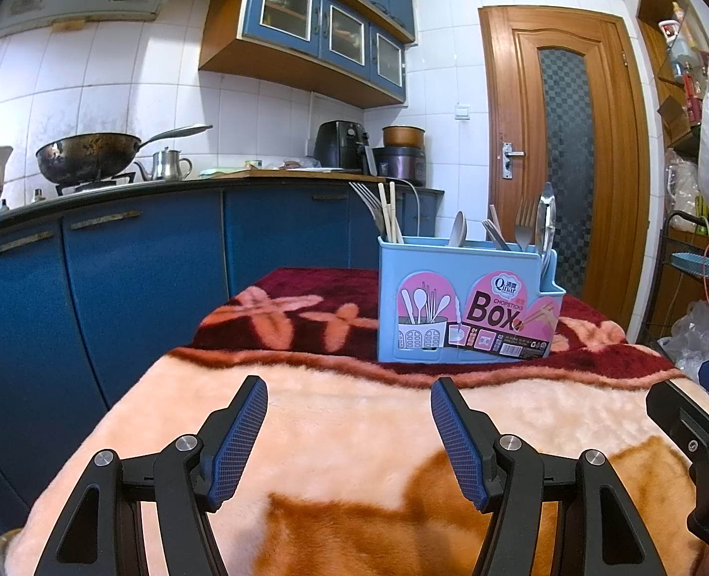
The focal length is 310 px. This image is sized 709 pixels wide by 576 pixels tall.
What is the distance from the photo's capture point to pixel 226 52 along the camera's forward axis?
0.800 metres

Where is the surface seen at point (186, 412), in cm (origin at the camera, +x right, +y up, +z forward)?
(-12.3, -9.0, 18.8)

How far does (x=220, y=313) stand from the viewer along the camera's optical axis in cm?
35.7

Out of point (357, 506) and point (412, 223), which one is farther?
point (412, 223)

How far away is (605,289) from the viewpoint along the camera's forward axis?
1135 mm

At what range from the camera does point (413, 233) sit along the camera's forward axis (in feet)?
4.666

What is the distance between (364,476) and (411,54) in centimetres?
201.1

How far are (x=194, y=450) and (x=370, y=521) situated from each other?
0.335ft

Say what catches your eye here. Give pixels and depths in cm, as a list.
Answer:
- light blue utensil box (464, 299): 25.3 cm

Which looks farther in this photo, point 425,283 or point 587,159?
point 587,159

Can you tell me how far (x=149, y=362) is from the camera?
564mm

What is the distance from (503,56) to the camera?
42.56 inches

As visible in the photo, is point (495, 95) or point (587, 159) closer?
point (587, 159)

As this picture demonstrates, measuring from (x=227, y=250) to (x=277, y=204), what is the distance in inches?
7.35

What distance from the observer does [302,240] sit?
0.886m

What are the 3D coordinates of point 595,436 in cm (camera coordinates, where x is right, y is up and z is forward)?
(17.6, -10.5, 15.3)

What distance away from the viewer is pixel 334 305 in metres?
0.404

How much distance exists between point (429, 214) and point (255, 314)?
1375 mm
